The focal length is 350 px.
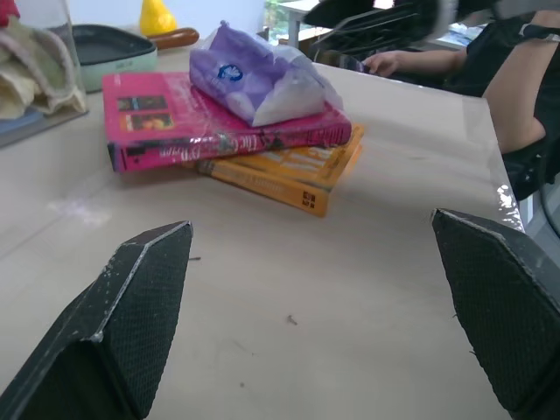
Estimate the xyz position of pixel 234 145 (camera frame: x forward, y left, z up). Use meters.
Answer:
(0.315, 0.042, 0.059)

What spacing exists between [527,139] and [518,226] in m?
0.488

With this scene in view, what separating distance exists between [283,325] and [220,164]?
0.172 metres

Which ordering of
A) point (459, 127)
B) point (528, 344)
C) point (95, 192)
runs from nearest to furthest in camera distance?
point (528, 344), point (95, 192), point (459, 127)

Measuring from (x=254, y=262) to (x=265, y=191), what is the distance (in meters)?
0.088

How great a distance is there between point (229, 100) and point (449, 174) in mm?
259

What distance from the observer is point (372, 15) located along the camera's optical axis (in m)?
0.264

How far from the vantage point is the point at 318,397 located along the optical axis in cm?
18.0

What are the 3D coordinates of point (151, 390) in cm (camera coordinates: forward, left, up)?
(7.0, 2.6, -3.7)

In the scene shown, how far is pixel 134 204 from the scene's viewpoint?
0.961 ft

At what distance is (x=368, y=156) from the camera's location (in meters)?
0.412

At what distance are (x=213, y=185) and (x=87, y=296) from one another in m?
0.272

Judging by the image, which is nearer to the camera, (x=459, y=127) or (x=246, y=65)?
(x=246, y=65)

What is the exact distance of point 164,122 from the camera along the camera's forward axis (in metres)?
0.311

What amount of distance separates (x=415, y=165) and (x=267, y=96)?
0.655 ft

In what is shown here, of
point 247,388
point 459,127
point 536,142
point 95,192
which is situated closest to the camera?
point 247,388

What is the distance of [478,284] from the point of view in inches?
3.06

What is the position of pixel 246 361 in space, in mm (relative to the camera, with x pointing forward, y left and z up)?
(190, 19, -83)

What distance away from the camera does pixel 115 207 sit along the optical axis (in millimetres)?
286

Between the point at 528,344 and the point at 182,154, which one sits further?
the point at 182,154

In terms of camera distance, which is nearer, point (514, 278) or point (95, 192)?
point (514, 278)

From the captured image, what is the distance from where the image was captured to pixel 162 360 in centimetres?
7.6

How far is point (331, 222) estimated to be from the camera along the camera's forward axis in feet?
1.004
